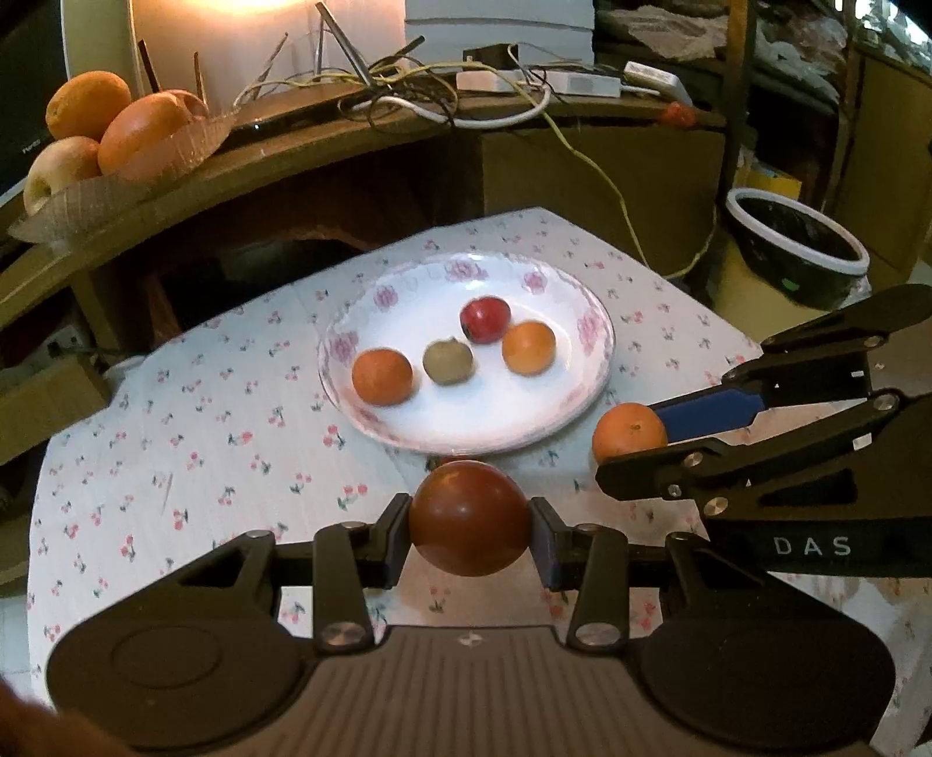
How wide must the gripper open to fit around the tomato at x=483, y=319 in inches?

Something like 1.3 inches.

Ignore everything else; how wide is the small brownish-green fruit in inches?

That'd be about 1.1 inches.

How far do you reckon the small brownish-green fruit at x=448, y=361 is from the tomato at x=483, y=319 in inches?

It's about 1.6 inches.

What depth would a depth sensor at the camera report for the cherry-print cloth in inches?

9.9 inches from the camera.

